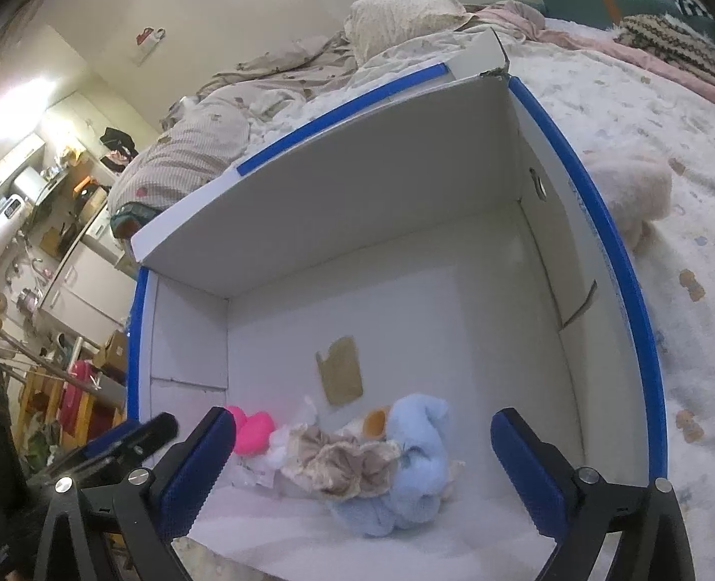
closer: the blue plush located at (412,469) or pixel (386,66):
The blue plush located at (412,469).
closer: the brown card located at (340,371) or pixel (515,135):
Pixel (515,135).
closer: pixel (515,102) or pixel (527,345):
Pixel (515,102).
closer: pixel (222,449) or pixel (473,372):
Pixel (222,449).
d(the blue plush located at (412,469), pixel (203,209)):
9 in.
pixel (203,209) camera depth:
8 in.
